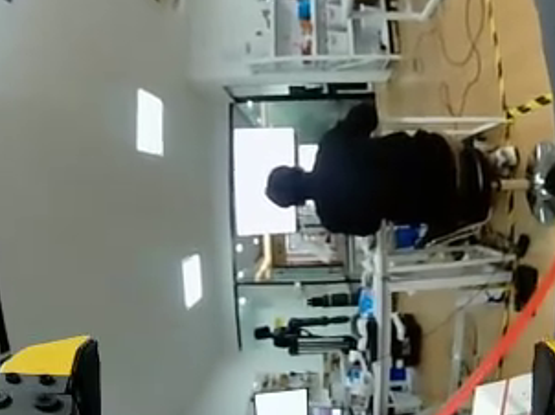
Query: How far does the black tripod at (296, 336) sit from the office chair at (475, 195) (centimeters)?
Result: I get 295.4 cm.
